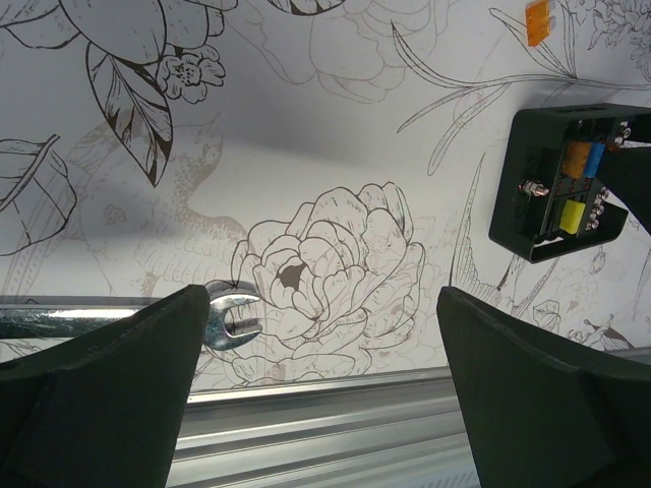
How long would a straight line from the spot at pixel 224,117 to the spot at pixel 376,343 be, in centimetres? Just about 16.8cm.
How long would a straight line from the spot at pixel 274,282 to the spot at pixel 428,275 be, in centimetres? Just about 10.3cm.
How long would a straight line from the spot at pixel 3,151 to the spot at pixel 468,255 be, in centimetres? Just about 24.2cm.
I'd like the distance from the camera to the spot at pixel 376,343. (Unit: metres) Close to 0.258m.
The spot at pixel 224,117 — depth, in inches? The spot at pixel 224,117 sits about 6.3in away.
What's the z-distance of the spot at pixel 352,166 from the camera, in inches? Depth: 7.7in.
